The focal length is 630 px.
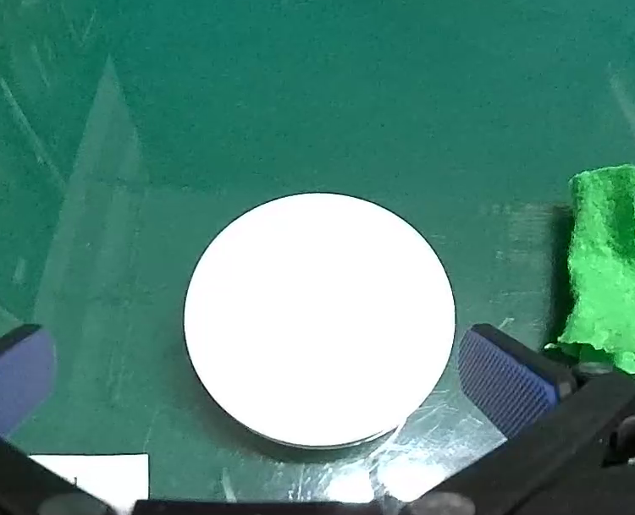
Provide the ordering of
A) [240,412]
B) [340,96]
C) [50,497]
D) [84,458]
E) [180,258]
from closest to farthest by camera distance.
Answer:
[50,497]
[240,412]
[84,458]
[180,258]
[340,96]

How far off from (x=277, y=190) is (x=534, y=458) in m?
0.28

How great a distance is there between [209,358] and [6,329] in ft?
0.44

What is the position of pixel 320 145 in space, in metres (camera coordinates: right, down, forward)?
(0.002, -0.063, 0.352)

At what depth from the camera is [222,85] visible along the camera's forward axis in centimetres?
37.1

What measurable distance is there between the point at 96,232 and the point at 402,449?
19.6 centimetres

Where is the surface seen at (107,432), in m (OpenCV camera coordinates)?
(-0.099, 0.087, 0.285)

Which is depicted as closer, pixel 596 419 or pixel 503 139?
pixel 596 419

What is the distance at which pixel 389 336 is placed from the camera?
250mm

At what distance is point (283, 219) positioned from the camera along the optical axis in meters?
0.27

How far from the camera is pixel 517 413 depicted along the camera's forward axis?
11.2 cm

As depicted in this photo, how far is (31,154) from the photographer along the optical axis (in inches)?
13.79

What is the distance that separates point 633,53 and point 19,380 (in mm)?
424

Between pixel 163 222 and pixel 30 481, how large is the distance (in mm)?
275

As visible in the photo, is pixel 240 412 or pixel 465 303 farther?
pixel 465 303

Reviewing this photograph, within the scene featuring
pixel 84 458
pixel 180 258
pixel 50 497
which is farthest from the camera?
pixel 180 258

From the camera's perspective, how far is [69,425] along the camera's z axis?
0.938 feet

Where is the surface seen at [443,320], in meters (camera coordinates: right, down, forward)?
(0.051, 0.026, 0.252)

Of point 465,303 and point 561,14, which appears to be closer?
point 465,303

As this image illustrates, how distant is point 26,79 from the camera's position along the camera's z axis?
37.6cm

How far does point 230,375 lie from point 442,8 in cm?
29.2

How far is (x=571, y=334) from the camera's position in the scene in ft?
0.91

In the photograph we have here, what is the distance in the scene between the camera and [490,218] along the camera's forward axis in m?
0.33
